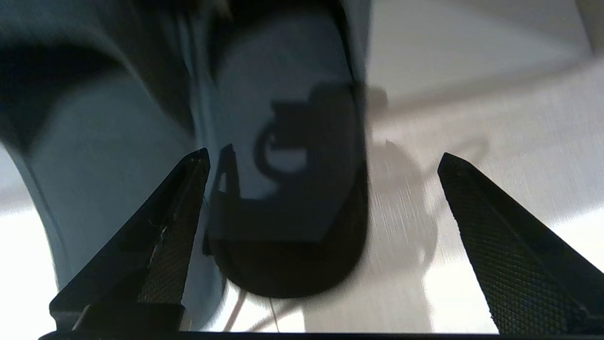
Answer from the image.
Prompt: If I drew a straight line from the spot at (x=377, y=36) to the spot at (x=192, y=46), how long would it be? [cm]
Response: 12.3

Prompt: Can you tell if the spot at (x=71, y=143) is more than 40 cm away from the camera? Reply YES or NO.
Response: NO.

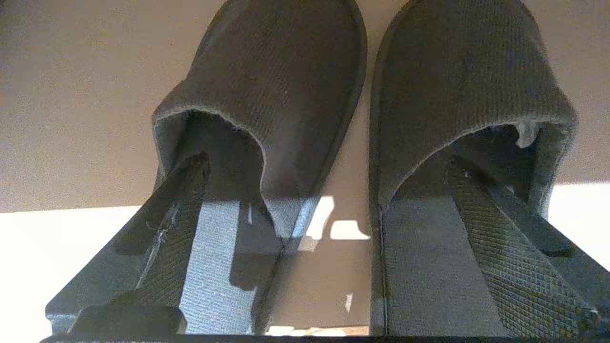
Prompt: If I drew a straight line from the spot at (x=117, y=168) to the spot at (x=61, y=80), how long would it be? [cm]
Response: 7.4

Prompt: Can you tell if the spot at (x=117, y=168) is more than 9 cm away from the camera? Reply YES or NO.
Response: YES.

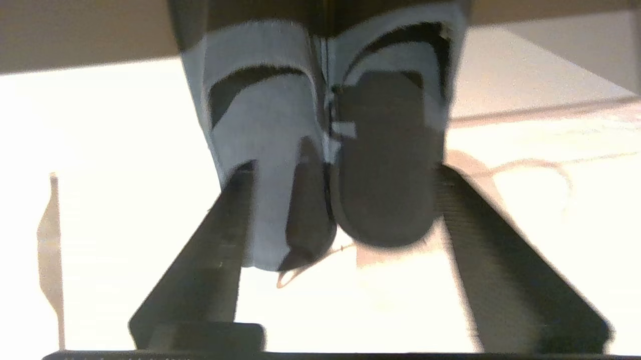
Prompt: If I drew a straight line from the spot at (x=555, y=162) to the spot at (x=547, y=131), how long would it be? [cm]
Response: 3.4

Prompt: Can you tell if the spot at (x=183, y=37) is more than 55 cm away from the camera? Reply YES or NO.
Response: NO.

